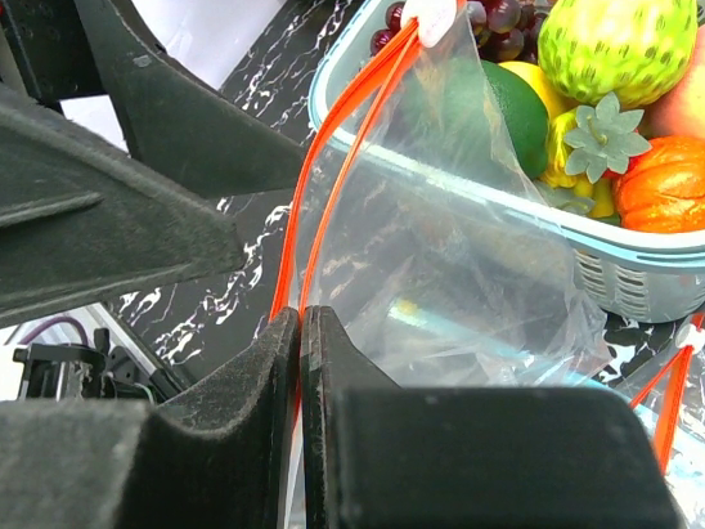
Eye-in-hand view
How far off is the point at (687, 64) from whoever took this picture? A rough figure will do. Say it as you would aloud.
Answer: Twenty-six centimetres
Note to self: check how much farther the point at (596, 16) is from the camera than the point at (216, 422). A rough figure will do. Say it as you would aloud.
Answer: Eighteen centimetres
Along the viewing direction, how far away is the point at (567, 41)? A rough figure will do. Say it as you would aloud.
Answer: Twenty-six centimetres
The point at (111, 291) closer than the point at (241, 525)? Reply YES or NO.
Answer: NO
